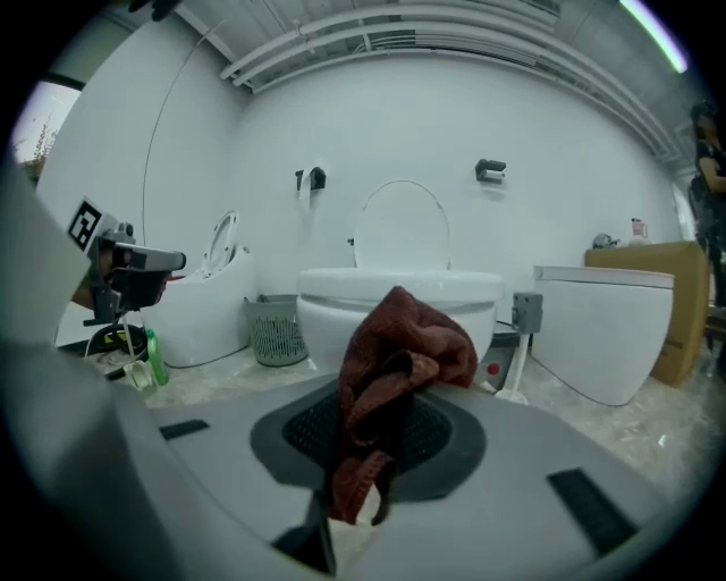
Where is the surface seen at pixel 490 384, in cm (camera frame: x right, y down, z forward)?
(37.7, 29.0, 41.5)

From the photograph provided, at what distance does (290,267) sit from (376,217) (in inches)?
29.06

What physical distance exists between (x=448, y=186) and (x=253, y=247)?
1.42 m

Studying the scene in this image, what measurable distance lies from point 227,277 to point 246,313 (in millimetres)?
222

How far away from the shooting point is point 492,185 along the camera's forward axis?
801 millimetres

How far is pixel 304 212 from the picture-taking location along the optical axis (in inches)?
38.59

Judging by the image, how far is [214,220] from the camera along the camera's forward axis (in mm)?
1250

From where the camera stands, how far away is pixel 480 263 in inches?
33.98

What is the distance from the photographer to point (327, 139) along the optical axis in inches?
38.87

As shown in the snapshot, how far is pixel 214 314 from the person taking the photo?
2.191 feet

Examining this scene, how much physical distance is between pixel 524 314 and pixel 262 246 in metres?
1.47

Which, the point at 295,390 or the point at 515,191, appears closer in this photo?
the point at 295,390

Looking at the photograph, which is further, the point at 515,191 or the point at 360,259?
the point at 515,191

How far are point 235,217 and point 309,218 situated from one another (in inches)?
17.88

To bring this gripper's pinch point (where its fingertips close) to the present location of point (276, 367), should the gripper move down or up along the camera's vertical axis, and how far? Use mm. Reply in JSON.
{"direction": "down", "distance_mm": 318}

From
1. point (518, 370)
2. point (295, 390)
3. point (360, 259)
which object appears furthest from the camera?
point (360, 259)

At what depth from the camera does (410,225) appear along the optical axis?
611 millimetres

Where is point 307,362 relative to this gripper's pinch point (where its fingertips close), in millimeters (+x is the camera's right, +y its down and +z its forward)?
(-283, 313, 681)

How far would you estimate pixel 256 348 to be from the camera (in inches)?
28.38

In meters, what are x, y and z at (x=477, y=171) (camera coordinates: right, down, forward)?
(0.663, -0.703, 0.807)

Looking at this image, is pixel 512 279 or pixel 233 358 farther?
pixel 512 279

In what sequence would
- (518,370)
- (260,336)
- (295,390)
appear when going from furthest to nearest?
(260,336) > (518,370) > (295,390)

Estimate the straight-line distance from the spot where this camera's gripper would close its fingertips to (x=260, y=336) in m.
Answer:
0.78

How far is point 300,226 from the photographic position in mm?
1075

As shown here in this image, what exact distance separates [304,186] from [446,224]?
828 mm

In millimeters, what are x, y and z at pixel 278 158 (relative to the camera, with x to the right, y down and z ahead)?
(-699, -1036, 1078)

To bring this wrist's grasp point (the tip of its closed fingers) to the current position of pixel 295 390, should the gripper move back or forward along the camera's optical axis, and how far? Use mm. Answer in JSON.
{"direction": "back", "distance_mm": 29}
